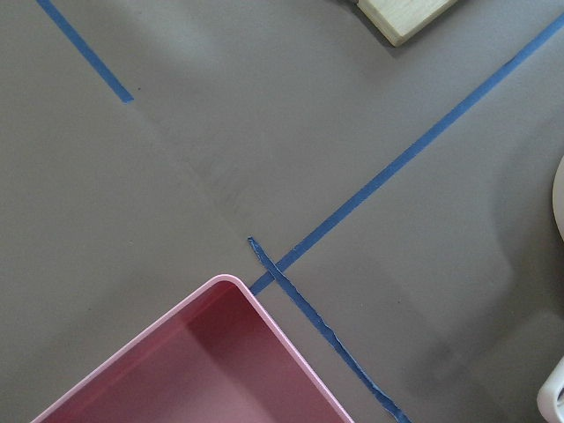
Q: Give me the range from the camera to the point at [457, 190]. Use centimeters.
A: Around 37.8 cm.
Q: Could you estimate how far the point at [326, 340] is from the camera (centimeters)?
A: Around 35.9 cm.
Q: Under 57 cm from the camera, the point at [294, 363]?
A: Yes.
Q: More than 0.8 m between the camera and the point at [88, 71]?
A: No.
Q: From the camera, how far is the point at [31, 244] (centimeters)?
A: Around 36.3 cm.
